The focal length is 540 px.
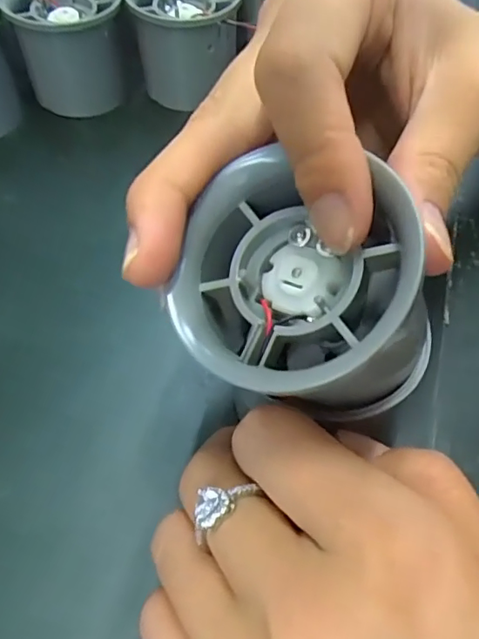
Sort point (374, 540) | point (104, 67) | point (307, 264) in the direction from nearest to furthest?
point (374, 540)
point (307, 264)
point (104, 67)

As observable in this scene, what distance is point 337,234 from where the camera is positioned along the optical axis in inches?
4.34

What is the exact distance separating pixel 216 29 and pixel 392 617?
0.25 metres

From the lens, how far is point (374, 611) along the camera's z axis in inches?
3.76

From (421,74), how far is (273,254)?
2.33 inches

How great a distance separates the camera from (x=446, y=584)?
9.6cm

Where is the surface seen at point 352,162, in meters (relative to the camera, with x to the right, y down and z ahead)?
(0.022, -0.031, 0.106)

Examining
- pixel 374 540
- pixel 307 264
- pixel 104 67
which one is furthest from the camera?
pixel 104 67

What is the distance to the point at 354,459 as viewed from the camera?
0.11 metres

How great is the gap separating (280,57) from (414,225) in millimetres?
42

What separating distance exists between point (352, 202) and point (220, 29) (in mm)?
189

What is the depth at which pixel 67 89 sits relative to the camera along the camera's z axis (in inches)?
10.66

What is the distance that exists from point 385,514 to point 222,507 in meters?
0.03

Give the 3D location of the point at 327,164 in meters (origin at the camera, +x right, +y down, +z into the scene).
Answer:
(0.018, -0.031, 0.106)

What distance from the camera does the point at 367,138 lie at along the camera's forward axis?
160 millimetres

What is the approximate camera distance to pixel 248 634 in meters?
0.11

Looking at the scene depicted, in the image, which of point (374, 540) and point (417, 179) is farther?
point (417, 179)

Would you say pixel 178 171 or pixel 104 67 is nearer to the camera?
pixel 178 171

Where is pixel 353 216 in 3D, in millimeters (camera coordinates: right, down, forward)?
(23, -21, 107)

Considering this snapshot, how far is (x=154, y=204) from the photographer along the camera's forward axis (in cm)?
11.4

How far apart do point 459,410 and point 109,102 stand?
0.724 feet

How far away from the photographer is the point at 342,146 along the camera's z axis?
0.10 m

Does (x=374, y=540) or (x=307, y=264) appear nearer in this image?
(x=374, y=540)
